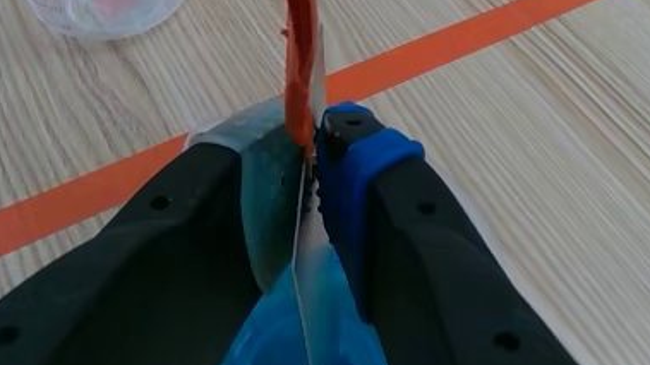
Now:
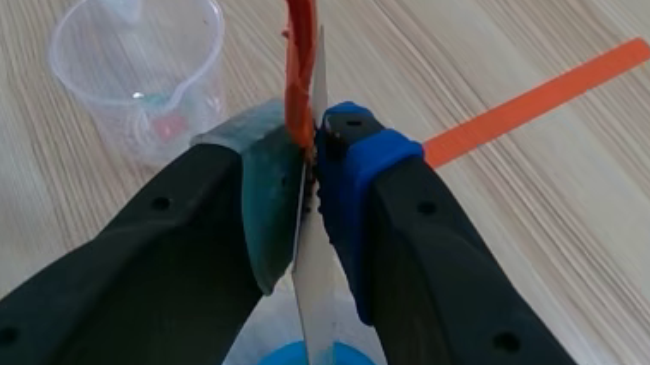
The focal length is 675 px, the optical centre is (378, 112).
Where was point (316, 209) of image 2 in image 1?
moved
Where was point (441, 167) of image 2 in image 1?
[475, 53]
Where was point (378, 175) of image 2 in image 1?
on the gripper
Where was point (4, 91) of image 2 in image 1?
out of view
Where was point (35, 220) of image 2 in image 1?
out of view
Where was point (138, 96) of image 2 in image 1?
out of view
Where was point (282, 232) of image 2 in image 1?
on the gripper
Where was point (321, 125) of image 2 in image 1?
on the gripper
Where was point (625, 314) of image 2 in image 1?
out of view
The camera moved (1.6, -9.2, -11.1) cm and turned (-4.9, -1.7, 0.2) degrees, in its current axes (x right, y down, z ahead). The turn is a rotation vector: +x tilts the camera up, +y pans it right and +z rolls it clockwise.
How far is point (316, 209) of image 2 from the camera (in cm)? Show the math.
Match in image 1: it moved, so can't triangulate
Estimated depth ≈ 12.7 cm
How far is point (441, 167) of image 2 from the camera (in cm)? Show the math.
Match in image 1: (475, 53)
Lens distortion: small
Corrected for the turn = (475, 53) rotated by (4.9, 1.7, -0.2) degrees = (496, -7)
Parallax in y = -7 − 167 = -174 px
Pixels from centre = -7 − 112 = -119 px
Depth = (focal length × move down − pixels from centre × move ahead) / parallax = (675 × (-9.2) − (-119) × (-11.1)) / (-174) = (-6210 − 1320.9) / (-174) = -7530.9 / (-174) = 43.3 cm
